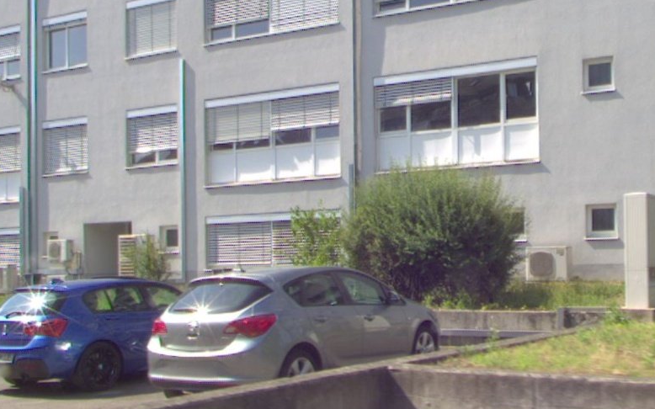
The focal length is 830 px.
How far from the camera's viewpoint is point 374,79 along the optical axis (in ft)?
67.4

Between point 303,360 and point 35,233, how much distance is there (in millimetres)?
19817

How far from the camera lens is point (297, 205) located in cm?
2152

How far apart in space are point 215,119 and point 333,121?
12.5 feet

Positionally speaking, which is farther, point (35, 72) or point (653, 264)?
point (35, 72)

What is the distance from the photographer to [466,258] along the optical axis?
14.0 m

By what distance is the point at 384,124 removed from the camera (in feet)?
68.4

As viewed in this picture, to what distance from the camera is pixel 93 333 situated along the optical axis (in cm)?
1086

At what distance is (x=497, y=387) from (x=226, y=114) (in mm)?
17946

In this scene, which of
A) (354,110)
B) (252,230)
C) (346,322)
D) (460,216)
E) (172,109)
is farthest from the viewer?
(172,109)

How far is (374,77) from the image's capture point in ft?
67.4

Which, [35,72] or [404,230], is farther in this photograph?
[35,72]

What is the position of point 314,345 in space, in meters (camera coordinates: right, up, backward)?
(-0.12, -1.45, -8.85)

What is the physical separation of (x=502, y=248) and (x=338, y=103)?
26.8ft

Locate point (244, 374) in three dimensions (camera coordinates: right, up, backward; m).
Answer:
(-0.80, -1.61, -8.21)

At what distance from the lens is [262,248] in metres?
22.1

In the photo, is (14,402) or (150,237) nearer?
(14,402)

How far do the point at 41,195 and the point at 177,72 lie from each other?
242 inches

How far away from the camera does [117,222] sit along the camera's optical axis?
26.5m

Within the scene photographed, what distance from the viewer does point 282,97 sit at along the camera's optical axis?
2195 cm

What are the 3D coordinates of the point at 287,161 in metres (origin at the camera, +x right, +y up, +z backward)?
(-0.99, 1.08, -21.94)

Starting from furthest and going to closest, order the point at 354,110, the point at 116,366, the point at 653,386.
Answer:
the point at 354,110
the point at 116,366
the point at 653,386

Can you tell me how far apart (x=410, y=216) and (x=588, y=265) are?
211 inches
